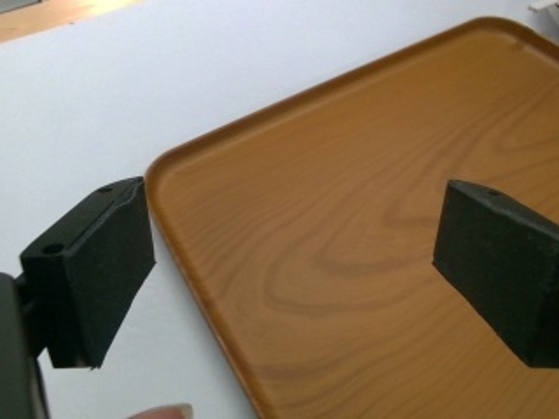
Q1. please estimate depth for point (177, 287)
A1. 8.9 inches

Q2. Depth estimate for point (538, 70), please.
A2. 13.3 inches

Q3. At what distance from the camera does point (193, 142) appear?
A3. 10.7 inches

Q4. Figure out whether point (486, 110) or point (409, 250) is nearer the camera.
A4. point (409, 250)

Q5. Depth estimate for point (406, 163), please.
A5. 10.9 inches

